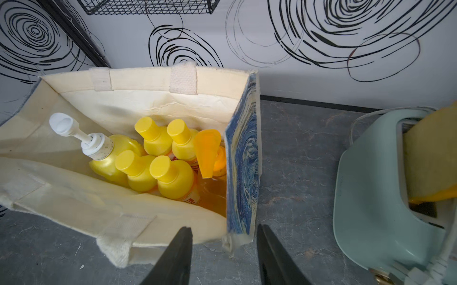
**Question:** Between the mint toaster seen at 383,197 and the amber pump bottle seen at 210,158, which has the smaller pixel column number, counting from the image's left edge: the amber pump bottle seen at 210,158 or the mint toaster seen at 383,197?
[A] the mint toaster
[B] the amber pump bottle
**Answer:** B

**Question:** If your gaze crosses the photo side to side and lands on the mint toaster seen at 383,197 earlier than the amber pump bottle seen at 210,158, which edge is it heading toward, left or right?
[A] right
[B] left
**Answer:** B

